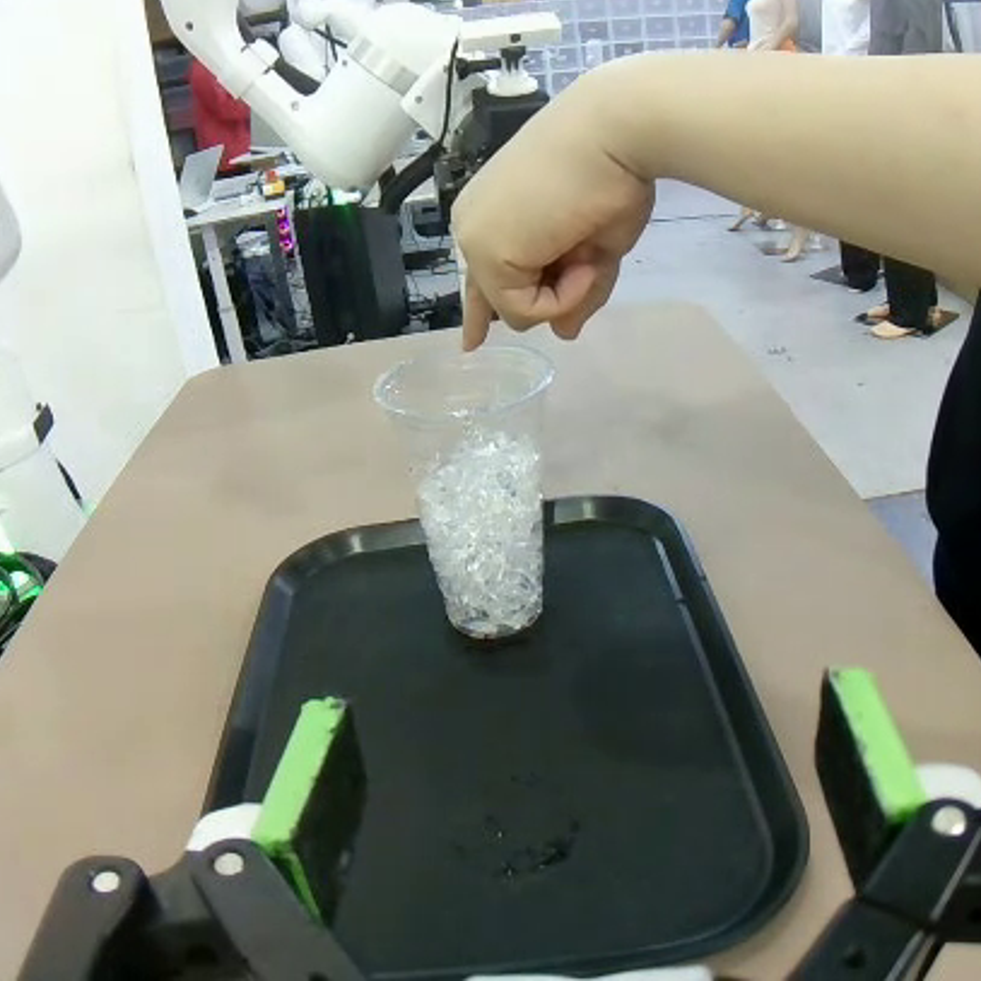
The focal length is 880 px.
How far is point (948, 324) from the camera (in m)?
3.30
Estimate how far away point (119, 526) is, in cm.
66.2
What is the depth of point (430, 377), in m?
0.45
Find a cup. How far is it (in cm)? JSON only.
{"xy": [454, 451], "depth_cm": 41.9}
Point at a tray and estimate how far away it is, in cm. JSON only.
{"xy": [582, 806], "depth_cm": 35.2}
